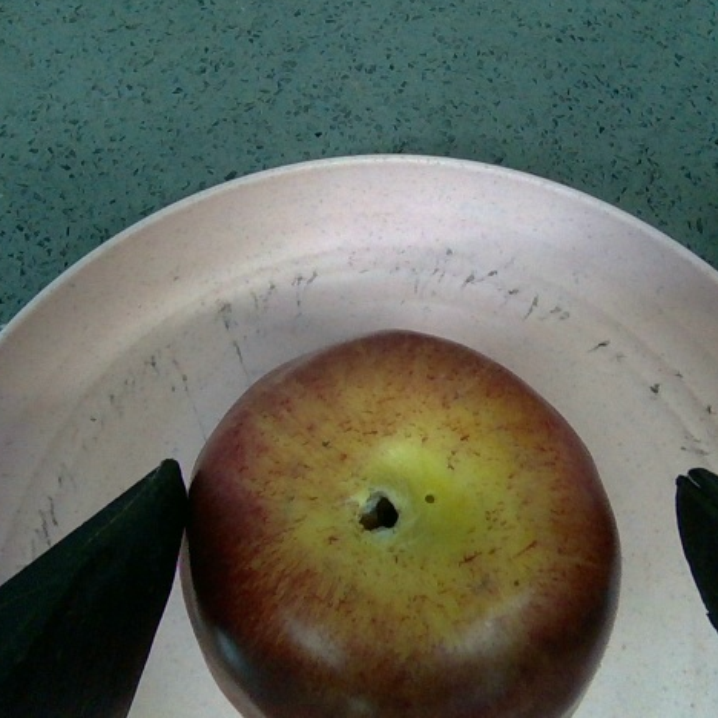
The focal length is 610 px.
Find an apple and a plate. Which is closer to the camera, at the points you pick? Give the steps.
Apple: pixel (404, 553), depth ≈ 8.2 cm
Plate: pixel (111, 379), depth ≈ 15.6 cm
Depths: 8.2 < 15.6
Closer to the camera: apple
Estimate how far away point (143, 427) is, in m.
0.157
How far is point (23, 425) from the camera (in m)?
0.144
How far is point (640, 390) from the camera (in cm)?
16.3
